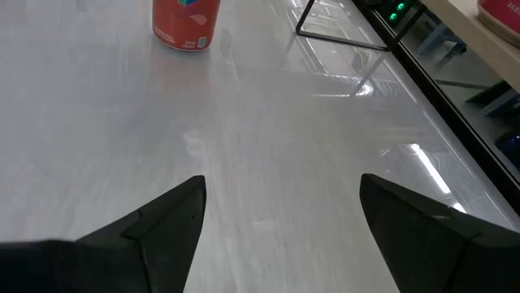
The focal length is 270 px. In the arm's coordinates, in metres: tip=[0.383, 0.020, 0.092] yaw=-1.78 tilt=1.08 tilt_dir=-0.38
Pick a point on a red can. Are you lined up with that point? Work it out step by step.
Red can: pixel (184, 17)
Spot straight below the gripper: (235, 261)
Offset right in the image ~ -0.076 m
Offset up in the image ~ 0.206 m
Image right, in the arm's axes = (cos(yaw), sin(yaw)) = (cos(-1.78), sin(-1.78)) = (-0.208, -0.978)
Image up, in the arm's axes = (-sin(yaw), cos(yaw)) = (0.978, -0.208)
Move = offset right * image right + offset up * image up = -0.076 * (-0.208, -0.978) + 0.206 * (0.978, -0.208) = (0.217, 0.031) m
Target = tip + move = (0.383, 0.020) + (0.217, 0.031) = (0.600, 0.051) m
Distance to move = sqrt(0.217**2 + 0.031**2) = 0.219 m
Lined up (within 0.02 m)? 0.219 >= 0.02, so no
